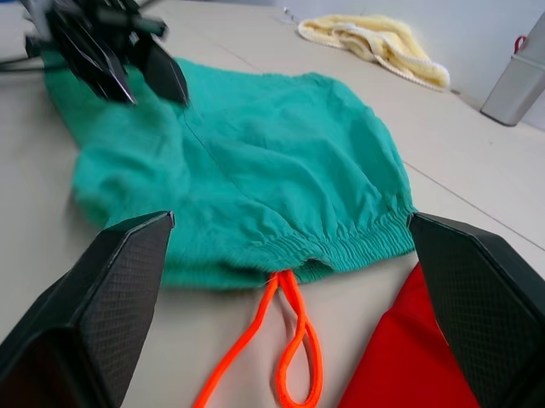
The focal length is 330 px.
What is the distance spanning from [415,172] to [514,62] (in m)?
0.381

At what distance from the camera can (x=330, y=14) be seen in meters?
0.845

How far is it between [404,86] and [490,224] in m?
0.402

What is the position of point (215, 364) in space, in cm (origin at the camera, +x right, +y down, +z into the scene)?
(-2.8, 7.9, 16.0)

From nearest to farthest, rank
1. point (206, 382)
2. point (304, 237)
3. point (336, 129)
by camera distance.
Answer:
point (206, 382)
point (304, 237)
point (336, 129)

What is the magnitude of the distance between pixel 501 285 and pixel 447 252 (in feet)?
0.062

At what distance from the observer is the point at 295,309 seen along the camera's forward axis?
0.592 feet

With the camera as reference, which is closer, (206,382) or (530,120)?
(206,382)

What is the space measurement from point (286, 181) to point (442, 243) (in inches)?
6.92

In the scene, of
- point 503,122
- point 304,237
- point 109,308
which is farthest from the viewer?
point 503,122

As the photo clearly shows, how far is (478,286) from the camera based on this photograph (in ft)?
0.221

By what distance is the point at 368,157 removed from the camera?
30.3cm

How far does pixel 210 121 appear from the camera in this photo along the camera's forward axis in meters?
0.327

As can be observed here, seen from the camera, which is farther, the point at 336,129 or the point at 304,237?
the point at 336,129

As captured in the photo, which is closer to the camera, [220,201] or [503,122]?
[220,201]

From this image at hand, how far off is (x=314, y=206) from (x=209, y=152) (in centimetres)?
9.7

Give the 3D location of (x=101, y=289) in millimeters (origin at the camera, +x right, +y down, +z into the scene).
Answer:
(-31, 16, 60)

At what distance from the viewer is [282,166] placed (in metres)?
0.260

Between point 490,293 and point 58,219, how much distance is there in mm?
225

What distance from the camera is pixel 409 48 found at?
2.293 feet

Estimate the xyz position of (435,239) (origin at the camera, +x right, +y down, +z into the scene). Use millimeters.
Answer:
(42, 10, 87)

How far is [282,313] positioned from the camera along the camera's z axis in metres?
0.189

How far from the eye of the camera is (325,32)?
766 mm
